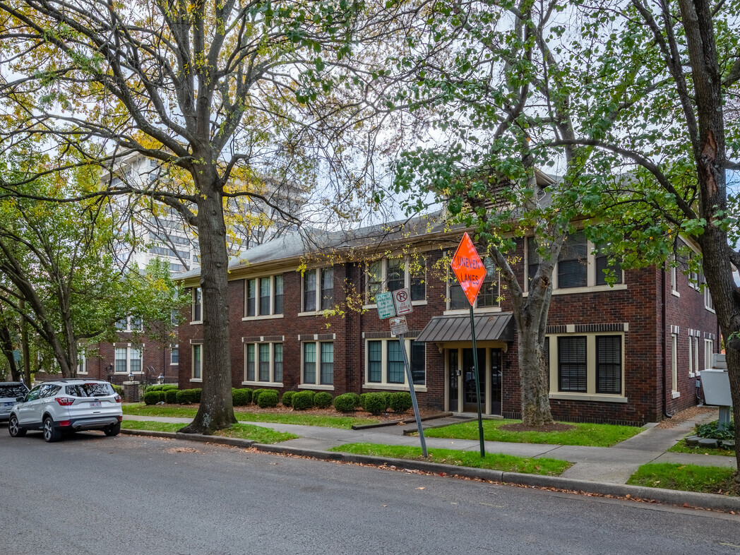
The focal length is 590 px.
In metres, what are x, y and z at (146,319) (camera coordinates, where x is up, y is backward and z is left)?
(-1.95, -27.61, 10.36)

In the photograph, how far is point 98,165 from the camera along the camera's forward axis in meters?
14.8

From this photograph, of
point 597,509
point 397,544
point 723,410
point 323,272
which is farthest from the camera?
point 323,272

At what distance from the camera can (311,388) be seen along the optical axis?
79.3ft

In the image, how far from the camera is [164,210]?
17813 mm

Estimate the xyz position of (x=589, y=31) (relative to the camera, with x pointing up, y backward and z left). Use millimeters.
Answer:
(4144, -9763, -3694)

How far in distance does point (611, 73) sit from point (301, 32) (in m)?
5.24

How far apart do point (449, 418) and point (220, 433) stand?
22.5ft

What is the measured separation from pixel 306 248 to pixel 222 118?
574cm

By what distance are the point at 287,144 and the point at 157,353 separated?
129 feet

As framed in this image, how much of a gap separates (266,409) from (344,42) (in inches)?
728

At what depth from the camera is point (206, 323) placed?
15.3 m

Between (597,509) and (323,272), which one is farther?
(323,272)

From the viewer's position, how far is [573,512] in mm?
7005

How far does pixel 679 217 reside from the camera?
10.4 m

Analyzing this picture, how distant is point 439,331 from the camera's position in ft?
60.8

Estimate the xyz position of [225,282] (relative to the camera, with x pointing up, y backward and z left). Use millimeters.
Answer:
(-121, -15580, 3792)

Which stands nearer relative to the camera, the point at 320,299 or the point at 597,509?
the point at 597,509

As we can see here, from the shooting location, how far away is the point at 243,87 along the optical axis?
1562 cm

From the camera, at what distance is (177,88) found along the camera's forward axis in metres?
15.7

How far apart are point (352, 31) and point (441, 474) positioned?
712cm

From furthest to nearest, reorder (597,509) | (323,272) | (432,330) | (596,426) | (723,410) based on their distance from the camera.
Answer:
(323,272) → (432,330) → (596,426) → (723,410) → (597,509)

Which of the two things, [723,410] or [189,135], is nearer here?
[723,410]
